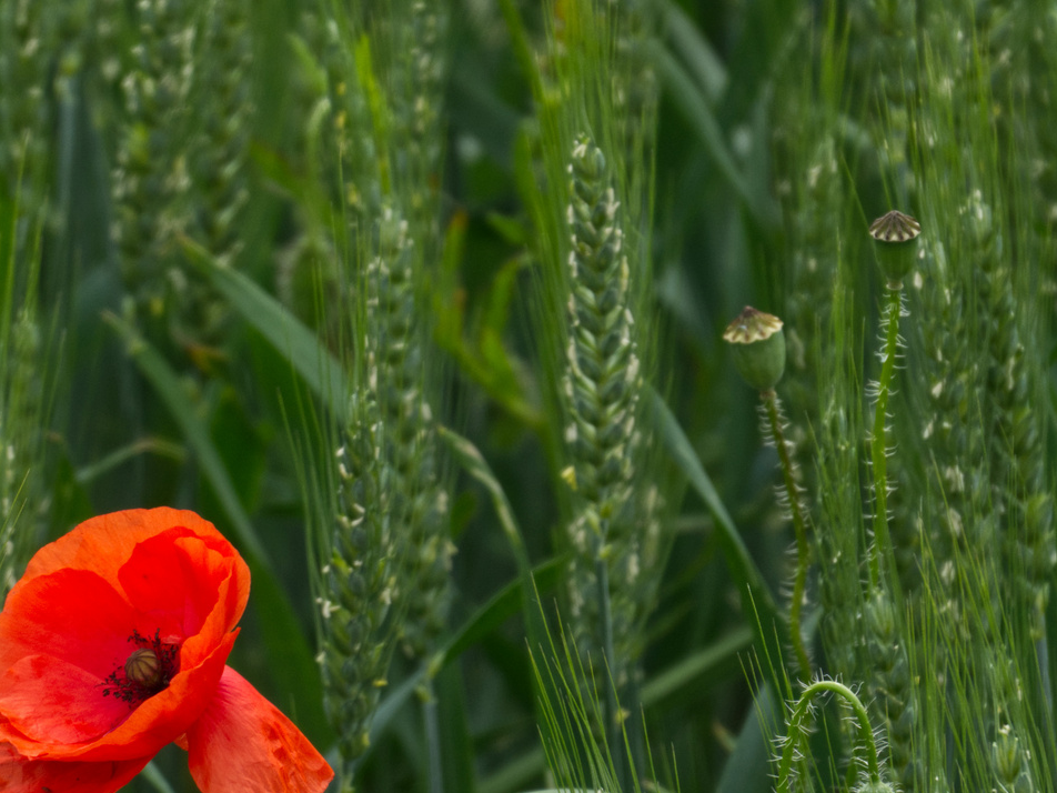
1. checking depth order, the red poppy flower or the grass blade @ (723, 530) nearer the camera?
the red poppy flower
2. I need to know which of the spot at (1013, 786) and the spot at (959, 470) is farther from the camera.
the spot at (959, 470)
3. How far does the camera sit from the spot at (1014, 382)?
20.3 inches
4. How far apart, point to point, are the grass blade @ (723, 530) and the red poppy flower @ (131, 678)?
6.2 inches
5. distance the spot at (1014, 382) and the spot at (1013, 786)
4.5 inches
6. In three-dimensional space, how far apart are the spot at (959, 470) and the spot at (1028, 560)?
1.0 inches
